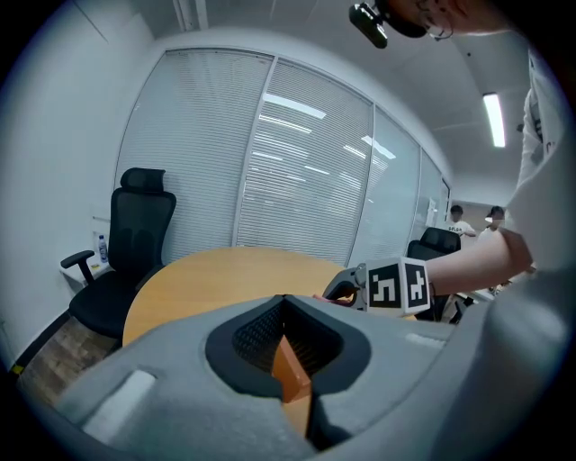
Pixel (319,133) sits 1.010 m from the camera.
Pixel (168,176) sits 0.787 m from the camera.
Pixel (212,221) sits 0.948 m from the camera.
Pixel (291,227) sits 1.097 m from the camera.
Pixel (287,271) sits 0.652 m from the camera.
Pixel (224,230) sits 0.984 m from the camera.
